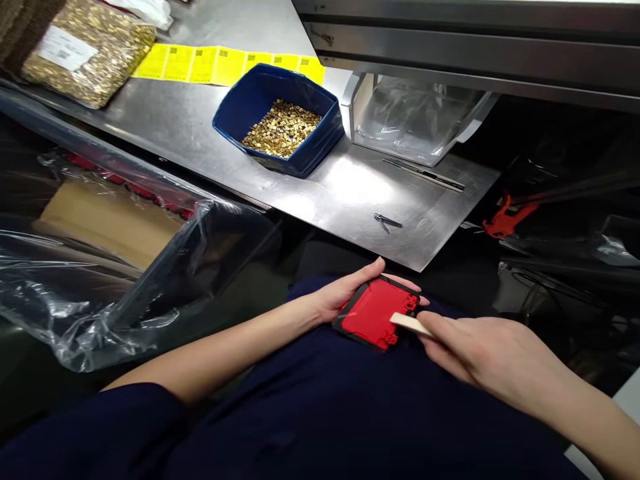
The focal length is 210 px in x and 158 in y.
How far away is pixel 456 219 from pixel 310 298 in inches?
12.18

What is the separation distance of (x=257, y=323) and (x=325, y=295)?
9.6 centimetres

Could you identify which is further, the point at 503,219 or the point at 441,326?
the point at 503,219

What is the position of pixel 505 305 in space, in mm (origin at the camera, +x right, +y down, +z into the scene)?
(861, 405, 856)

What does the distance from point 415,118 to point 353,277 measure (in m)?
0.372

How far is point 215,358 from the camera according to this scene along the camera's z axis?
0.261 meters

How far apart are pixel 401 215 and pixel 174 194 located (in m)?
0.377

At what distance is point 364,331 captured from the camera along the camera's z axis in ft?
0.791

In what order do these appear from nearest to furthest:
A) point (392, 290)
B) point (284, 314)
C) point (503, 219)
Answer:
point (392, 290)
point (284, 314)
point (503, 219)

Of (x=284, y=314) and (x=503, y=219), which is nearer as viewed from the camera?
(x=284, y=314)

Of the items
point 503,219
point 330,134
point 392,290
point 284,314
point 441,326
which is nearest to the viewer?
point 441,326

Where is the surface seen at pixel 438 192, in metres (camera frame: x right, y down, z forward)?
(0.221, -0.117, 0.365)

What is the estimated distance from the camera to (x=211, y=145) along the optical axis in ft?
1.468

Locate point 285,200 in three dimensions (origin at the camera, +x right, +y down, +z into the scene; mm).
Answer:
(-63, -98, 419)

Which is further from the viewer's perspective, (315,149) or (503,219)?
(503,219)

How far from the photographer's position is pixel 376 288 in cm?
25.8

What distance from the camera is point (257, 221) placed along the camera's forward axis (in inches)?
19.23

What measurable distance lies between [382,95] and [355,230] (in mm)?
315

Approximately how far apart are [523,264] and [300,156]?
3.629 feet

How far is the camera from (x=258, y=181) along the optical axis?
0.430 metres

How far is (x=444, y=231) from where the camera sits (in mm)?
357

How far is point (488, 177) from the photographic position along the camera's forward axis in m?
0.341

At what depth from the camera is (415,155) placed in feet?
1.167
